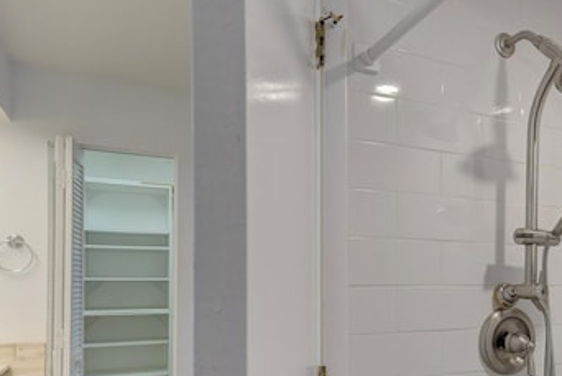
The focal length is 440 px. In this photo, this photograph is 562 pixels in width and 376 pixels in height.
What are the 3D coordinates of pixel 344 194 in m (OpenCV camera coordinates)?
(0.15, 0.02, 1.03)

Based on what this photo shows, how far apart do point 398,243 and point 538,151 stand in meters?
0.51

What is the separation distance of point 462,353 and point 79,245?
2153 millimetres

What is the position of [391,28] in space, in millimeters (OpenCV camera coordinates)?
(262, -356, 1043)

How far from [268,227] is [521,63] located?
1.09 metres

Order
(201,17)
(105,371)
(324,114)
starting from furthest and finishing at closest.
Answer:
1. (105,371)
2. (324,114)
3. (201,17)

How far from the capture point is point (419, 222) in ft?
3.54

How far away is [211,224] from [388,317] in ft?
2.60

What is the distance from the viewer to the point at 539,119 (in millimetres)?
1126

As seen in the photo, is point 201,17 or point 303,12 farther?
point 303,12

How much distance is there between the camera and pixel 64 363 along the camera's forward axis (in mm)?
2227

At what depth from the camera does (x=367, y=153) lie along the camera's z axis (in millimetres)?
1067

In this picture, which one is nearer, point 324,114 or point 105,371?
point 324,114

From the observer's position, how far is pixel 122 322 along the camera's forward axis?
150 inches

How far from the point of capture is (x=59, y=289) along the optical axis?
2298 millimetres

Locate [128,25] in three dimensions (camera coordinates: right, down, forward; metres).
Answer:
(-0.64, -0.70, 2.25)

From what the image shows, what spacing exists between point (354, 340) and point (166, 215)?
3325 mm

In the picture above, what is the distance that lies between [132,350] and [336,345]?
3298 millimetres

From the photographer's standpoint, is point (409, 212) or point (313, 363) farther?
point (409, 212)

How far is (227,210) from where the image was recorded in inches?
14.0

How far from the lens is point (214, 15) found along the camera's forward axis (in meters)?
0.38

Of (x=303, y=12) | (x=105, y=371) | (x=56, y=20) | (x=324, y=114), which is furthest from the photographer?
(x=105, y=371)

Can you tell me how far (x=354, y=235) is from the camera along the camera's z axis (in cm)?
103
